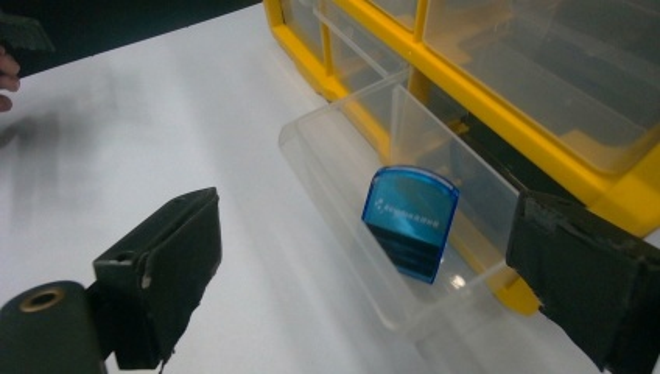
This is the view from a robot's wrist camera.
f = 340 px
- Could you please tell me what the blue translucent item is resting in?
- The blue item is resting in a clear plastic drawer that is pulled out.
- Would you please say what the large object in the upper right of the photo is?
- A yellow-framed storage organizer
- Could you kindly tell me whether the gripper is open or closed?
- The gripper is open.
- camera-to-surface at 632,108 minus camera-to-surface at 562,259?
- 1.5 in
- What's farther from the viewpoint: the surface at 22,112 or the surface at 554,352?
- the surface at 22,112
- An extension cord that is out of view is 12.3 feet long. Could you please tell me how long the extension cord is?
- The extension cord is 12.3 feet long.
